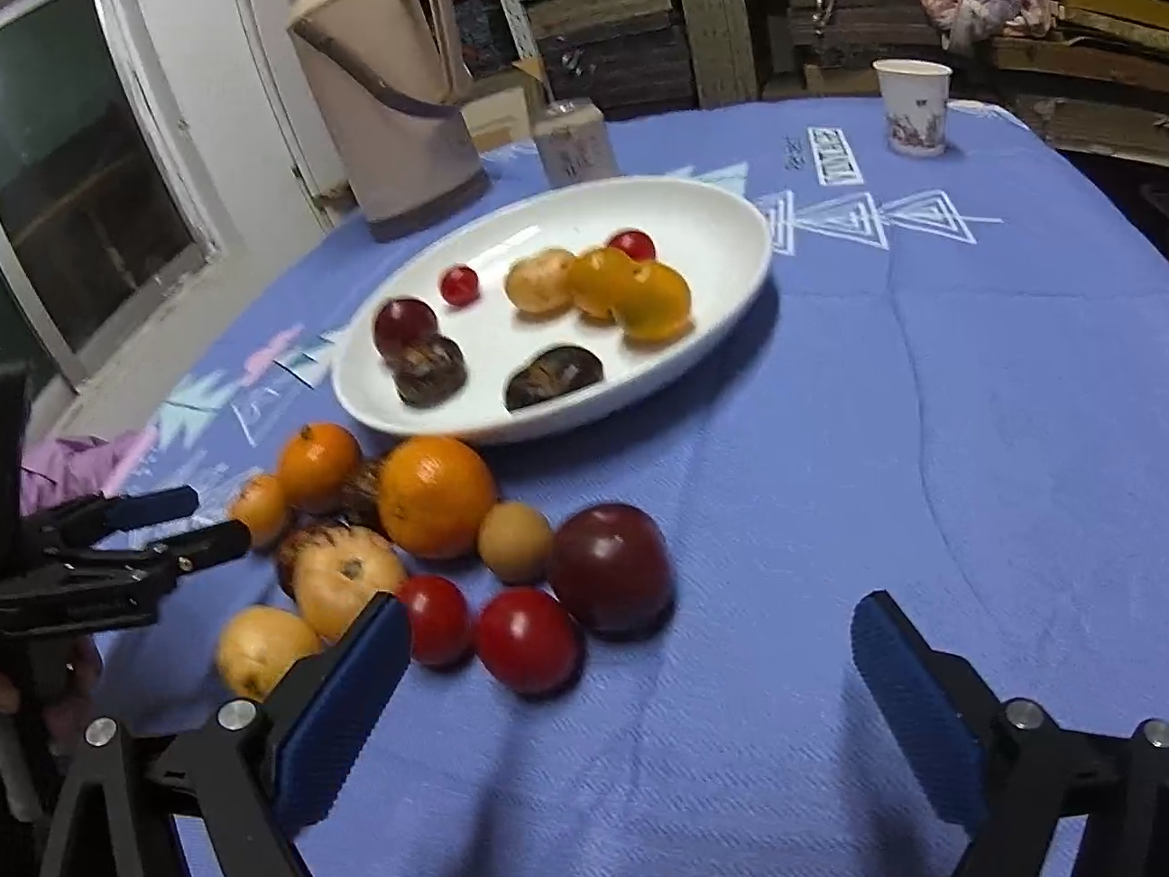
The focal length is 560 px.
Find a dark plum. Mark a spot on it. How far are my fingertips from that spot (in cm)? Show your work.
Where the fingertips would meet: pixel (634, 598), depth ~ 12.9 cm
Dark plum: pixel (610, 566), depth ~ 15.3 cm
Ahead = object depth - fingertip depth = 15.3 - 12.9 = 2.4 cm
Right of the fingertips ~ -0.7 cm
Down from the fingertips ~ -0.3 cm
Straight-line distance = sqrt(ahead**2 + right**2 + down**2) = sqrt(2.4**2 + (-0.7)**2 + (-0.3)**2) = 2.5 cm
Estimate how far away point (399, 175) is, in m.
0.508
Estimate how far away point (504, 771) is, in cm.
14.6
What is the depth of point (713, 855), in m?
0.115
